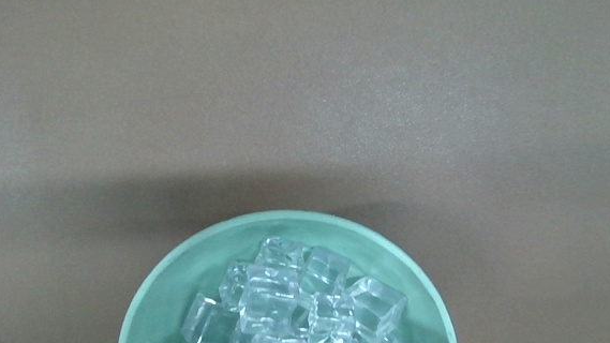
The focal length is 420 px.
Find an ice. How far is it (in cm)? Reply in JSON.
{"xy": [380, 303], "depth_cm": 18.8}
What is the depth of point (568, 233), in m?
0.209
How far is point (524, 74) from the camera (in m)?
0.195
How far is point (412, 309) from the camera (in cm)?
18.0
